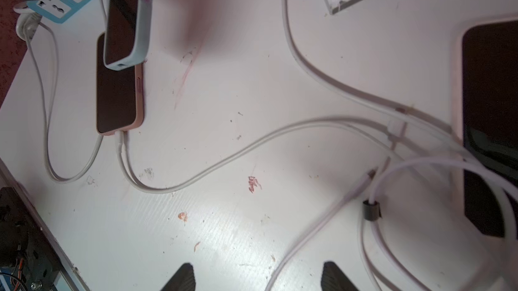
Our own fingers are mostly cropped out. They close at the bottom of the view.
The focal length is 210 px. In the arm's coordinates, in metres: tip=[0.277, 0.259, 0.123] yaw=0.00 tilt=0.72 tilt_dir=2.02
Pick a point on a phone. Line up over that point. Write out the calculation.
Phone: at (119, 92)
Spot straight below the gripper: (299, 234)
Offset right in the picture: about -0.237 m
Offset up in the picture: about 0.160 m
Picture right, in the arm's axes = (cos(yaw), sin(yaw)) = (cos(0.00), sin(0.00)) = (1.000, 0.000)
Picture up, in the arm's axes = (-sin(yaw), cos(yaw)) = (0.000, 1.000)
Move = offset right * picture right + offset up * picture up = -0.237 * (1.000, 0.000) + 0.160 * (0.000, 1.000) = (-0.237, 0.160) m
Goal = tip + move = (0.277, 0.259) + (-0.237, 0.160) = (0.040, 0.419) m
Distance to move = sqrt((-0.237)^2 + 0.160^2) = 0.286 m
Lined up already (within 0.02 m)? 0.286 >= 0.02, so no
